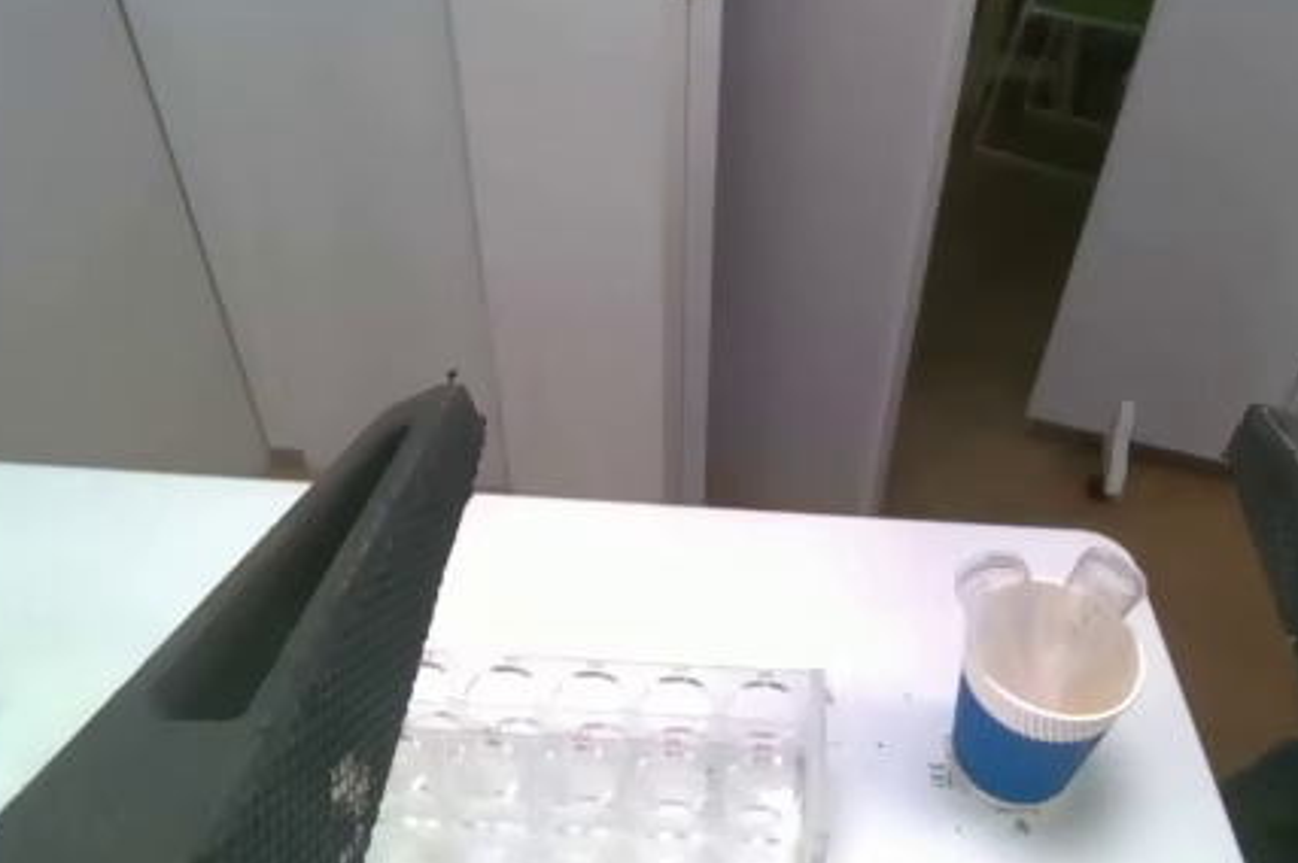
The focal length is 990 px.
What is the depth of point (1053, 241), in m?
2.325
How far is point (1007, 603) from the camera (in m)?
0.448
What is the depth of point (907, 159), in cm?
112.0
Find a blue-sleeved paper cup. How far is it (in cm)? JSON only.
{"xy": [1056, 673], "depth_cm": 43.0}
